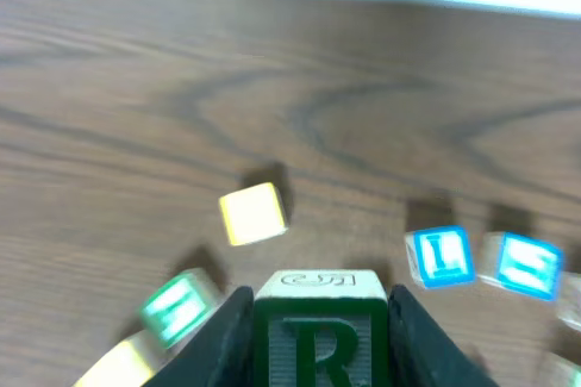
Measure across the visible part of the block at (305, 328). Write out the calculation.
Real span ≈ 2.6 cm
Opposite edges: (254, 328), (386, 328)
Span in the image = 386 - 254 = 132 px
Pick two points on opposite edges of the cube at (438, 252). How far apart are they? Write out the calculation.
Real span ≈ 3.4 cm
Opposite edges: (435, 227), (444, 286)
Span in the image = √((444 - 435)² + (286 - 227)²) = 60 px
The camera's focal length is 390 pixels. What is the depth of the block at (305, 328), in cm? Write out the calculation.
Distance from the camera = focal length × real span / span in the image = 390 × 2.6 / 132 = 7.7 cm
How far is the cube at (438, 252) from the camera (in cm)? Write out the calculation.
Distance from the camera = focal length × real span / span in the image = 390 × 3.4 / 60 = 22.1 cm
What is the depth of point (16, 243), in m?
0.27
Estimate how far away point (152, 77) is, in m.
0.28
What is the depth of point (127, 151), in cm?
27.5
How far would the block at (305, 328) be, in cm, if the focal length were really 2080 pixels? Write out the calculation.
Distance from the camera = focal length × real span / span in the image = 2080 × 2.6 / 132 = 41.0 cm
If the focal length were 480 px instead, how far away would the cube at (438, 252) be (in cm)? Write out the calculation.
Distance from the camera = focal length × real span / span in the image = 480 × 3.4 / 60 = 27.2 cm
